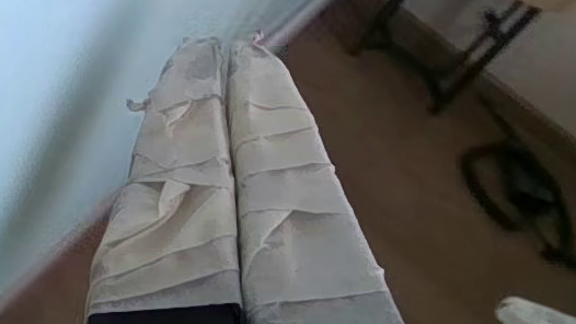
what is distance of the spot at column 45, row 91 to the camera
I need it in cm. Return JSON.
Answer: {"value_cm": 62.6}
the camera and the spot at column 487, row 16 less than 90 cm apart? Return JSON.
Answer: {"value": false}
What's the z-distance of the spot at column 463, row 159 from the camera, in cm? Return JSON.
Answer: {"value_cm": 208.2}
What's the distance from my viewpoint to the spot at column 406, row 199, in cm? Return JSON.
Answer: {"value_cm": 187.1}
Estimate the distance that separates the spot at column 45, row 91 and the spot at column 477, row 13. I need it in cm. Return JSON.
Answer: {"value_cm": 185.1}
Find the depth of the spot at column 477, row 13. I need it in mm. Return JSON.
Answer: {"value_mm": 2258}
